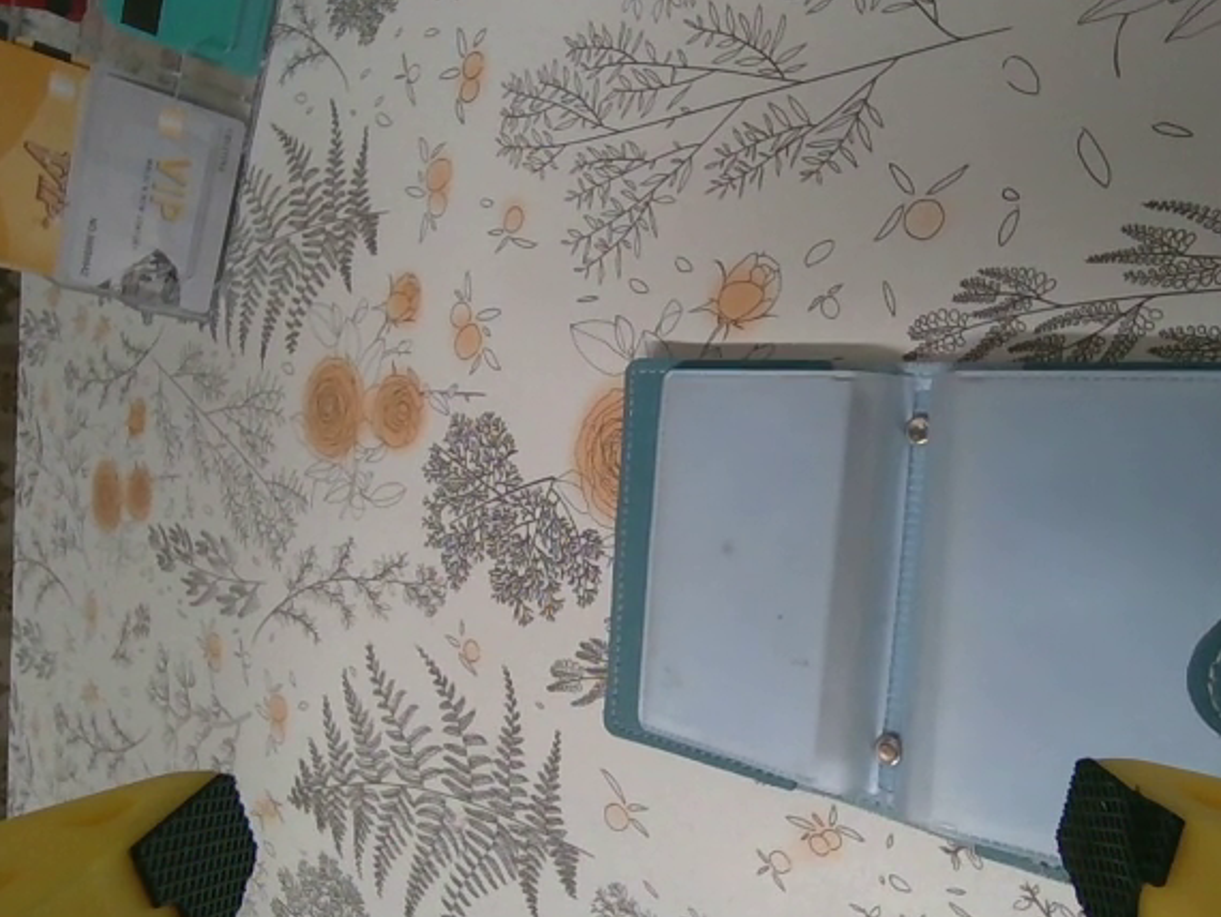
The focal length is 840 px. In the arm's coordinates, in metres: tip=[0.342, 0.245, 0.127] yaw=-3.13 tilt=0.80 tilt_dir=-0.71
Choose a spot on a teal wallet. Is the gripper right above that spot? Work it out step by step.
Teal wallet: at (960, 575)
Spot straight below the gripper: (952, 673)
Gap right in the image ≈ 0.002 m
Gap up in the image ≈ 0.021 m
Image right, in the arm's axes = (cos(yaw), sin(yaw)) = (cos(-3.13), sin(-3.13)) = (-1.000, -0.012)
Image up, in the arm's axes = (-sin(yaw), cos(yaw)) = (0.012, -1.000)
Move = gap right × image right + gap up × image up = 0.002 × (-1.000, -0.012) + 0.021 × (0.012, -1.000) = (-0.002, -0.021) m
Goal = tip + move = (0.342, 0.245) + (-0.002, -0.021) = (0.340, 0.224) m
Length of the move = √((-0.002)² + (-0.021)²) = 0.021 m
Lined up (within 0.02 m)? 0.021 ≥ 0.02, so no
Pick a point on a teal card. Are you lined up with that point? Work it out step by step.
Teal card: at (191, 5)
Spot straight below the gripper: (952, 673)
Gap right in the image ≈ -0.281 m
Gap up in the image ≈ 0.245 m
Image right, in the arm's axes = (cos(yaw), sin(yaw)) = (cos(-3.13), sin(-3.13)) = (-1.000, -0.012)
Image up, in the arm's axes = (-sin(yaw), cos(yaw)) = (0.012, -1.000)
Move = gap right × image right + gap up × image up = -0.281 × (-1.000, -0.012) + 0.245 × (0.012, -1.000) = (0.284, -0.242) m
Goal = tip + move = (0.342, 0.245) + (0.284, -0.242) = (0.626, 0.003) m
Length of the move = √(0.284² + (-0.242)²) = 0.373 m
Lined up (within 0.02 m)? 0.373 ≥ 0.02, so no
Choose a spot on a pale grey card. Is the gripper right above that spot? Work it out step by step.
Pale grey card: at (157, 198)
Spot straight below the gripper: (952, 673)
Gap right in the image ≈ -0.317 m
Gap up in the image ≈ 0.177 m
Image right, in the arm's axes = (cos(yaw), sin(yaw)) = (cos(-3.13), sin(-3.13)) = (-1.000, -0.012)
Image up, in the arm's axes = (-sin(yaw), cos(yaw)) = (0.012, -1.000)
Move = gap right × image right + gap up × image up = -0.317 × (-1.000, -0.012) + 0.177 × (0.012, -1.000) = (0.319, -0.173) m
Goal = tip + move = (0.342, 0.245) + (0.319, -0.173) = (0.661, 0.072) m
Length of the move = √(0.319² + (-0.173)²) = 0.363 m
Lined up (within 0.02 m)? 0.363 ≥ 0.02, so no
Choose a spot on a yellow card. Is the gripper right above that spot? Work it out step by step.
Yellow card: at (18, 153)
Spot straight below the gripper: (952, 673)
Gap right in the image ≈ -0.340 m
Gap up in the image ≈ 0.187 m
Image right, in the arm's axes = (cos(yaw), sin(yaw)) = (cos(-3.13), sin(-3.13)) = (-1.000, -0.012)
Image up, in the arm's axes = (-sin(yaw), cos(yaw)) = (0.012, -1.000)
Move = gap right × image right + gap up × image up = -0.340 × (-1.000, -0.012) + 0.187 × (0.012, -1.000) = (0.342, -0.183) m
Goal = tip + move = (0.342, 0.245) + (0.342, -0.183) = (0.684, 0.062) m
Length of the move = √(0.342² + (-0.183)²) = 0.388 m
Lined up (within 0.02 m)? 0.388 ≥ 0.02, so no
